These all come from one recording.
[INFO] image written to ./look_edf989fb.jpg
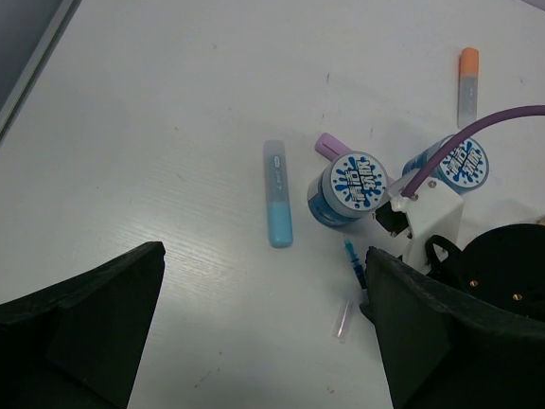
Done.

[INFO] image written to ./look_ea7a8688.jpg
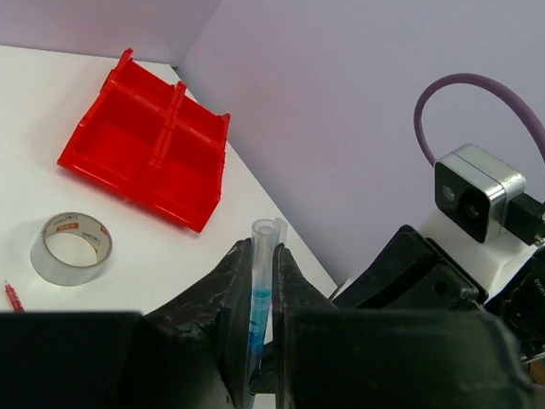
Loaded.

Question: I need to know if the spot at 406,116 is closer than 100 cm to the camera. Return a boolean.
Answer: True

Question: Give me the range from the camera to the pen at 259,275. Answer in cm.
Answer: ~15.3 cm.

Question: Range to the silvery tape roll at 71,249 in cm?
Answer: ~49.5 cm.

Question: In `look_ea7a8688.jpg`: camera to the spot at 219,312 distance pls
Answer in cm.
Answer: ~8.0 cm.

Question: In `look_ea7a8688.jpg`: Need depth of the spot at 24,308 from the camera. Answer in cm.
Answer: ~41.9 cm.

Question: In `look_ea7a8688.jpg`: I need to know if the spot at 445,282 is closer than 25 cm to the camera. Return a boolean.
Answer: True

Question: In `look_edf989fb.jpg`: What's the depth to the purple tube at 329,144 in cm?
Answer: ~42.6 cm.

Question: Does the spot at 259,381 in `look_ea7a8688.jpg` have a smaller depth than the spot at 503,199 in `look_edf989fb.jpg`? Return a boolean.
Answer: True

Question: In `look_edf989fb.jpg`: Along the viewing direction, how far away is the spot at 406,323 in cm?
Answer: ~10.1 cm.

